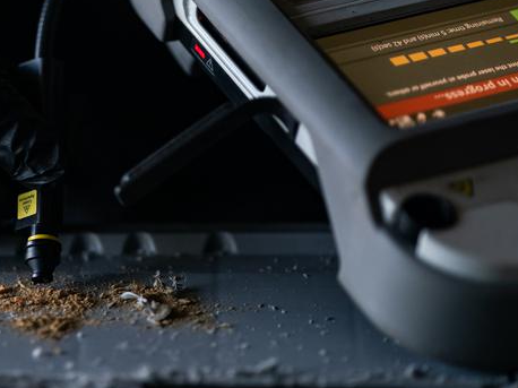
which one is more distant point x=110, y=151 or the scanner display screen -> point x=110, y=151
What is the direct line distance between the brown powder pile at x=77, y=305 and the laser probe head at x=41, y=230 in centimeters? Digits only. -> 3.1
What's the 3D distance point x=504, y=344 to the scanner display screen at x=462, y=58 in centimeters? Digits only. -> 11.0
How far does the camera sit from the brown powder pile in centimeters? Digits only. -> 57.9
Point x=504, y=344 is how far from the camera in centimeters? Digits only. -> 52.6
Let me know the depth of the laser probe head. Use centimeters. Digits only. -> 59.2
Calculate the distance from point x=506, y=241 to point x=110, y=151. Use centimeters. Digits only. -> 28.9
